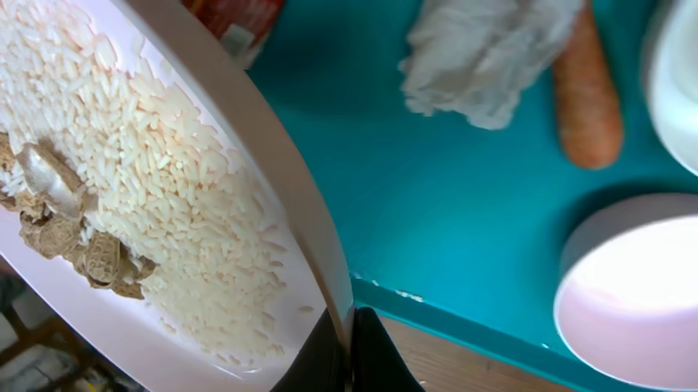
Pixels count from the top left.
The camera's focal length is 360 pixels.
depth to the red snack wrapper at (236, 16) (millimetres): 209
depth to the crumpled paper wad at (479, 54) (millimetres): 164
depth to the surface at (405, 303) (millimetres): 289
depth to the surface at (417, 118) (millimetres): 221
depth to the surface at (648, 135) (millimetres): 190
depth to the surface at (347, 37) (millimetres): 212
